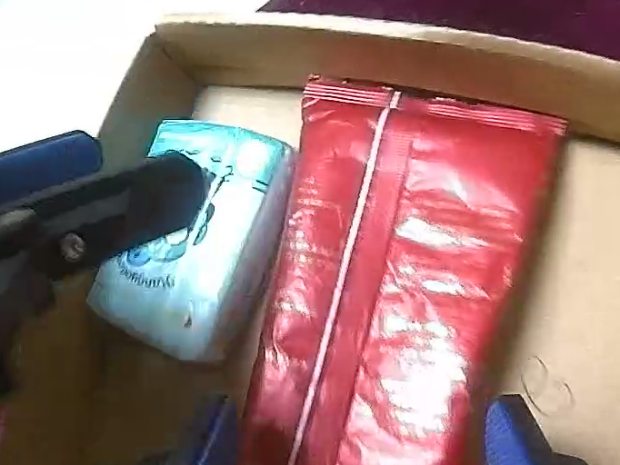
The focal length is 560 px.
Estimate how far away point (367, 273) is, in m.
0.15
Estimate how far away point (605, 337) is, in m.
0.15
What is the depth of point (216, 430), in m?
0.10
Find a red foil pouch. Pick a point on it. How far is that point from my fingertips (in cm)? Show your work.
Where the fingertips would meet: at (363, 413), depth: about 12.9 cm
Red foil pouch: at (415, 201), depth: about 15.7 cm
Ahead = object depth - fingertip depth = 15.7 - 12.9 = 2.8 cm
Right of the fingertips: about 1.5 cm
Down from the fingertips: about -5.3 cm
Distance = sqrt(ahead^2 + right^2 + down^2) = sqrt(2.8^2 + 1.5^2 + (-5.3)^2) = 6.2 cm
